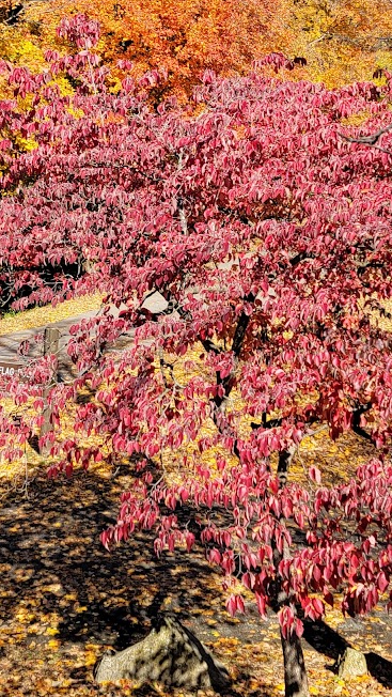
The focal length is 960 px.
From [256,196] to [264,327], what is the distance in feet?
2.77

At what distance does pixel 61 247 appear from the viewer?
6374mm

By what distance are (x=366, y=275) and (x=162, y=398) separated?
1520 millimetres

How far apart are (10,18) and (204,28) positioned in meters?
4.25

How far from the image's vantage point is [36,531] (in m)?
10.5

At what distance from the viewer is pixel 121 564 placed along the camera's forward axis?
9.95 metres

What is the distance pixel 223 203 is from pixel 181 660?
366 cm

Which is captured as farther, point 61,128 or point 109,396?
point 61,128

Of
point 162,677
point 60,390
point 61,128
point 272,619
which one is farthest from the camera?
point 272,619

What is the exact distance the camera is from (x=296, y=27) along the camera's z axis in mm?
26214

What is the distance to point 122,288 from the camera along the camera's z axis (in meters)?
5.74

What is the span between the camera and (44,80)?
6.60 metres

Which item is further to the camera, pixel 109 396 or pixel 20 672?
pixel 20 672

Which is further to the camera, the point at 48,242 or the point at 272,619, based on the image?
the point at 272,619

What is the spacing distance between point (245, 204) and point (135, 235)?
719 mm

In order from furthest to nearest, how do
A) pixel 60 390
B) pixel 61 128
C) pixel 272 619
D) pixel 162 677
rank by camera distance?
pixel 272 619 → pixel 162 677 → pixel 61 128 → pixel 60 390

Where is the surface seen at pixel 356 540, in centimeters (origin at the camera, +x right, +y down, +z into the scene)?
(90, 104, 573)

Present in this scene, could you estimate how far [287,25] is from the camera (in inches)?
982

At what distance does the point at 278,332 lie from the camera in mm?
5935

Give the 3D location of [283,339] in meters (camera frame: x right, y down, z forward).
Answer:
(0.54, -0.07, 5.96)

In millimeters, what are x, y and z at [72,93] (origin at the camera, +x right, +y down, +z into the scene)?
(-973, -1981, 7246)

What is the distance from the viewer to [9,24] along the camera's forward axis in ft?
61.4

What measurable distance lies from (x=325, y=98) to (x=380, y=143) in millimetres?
751
